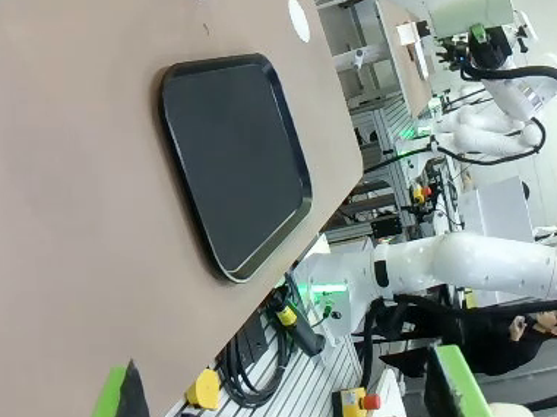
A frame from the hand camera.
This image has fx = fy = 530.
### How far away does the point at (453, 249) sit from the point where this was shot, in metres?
1.011m

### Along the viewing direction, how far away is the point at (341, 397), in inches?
46.1in

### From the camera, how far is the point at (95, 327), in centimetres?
40.9cm

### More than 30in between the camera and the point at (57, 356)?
No

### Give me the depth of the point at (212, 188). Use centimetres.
61.1cm

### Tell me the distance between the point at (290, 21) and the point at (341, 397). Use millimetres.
830mm

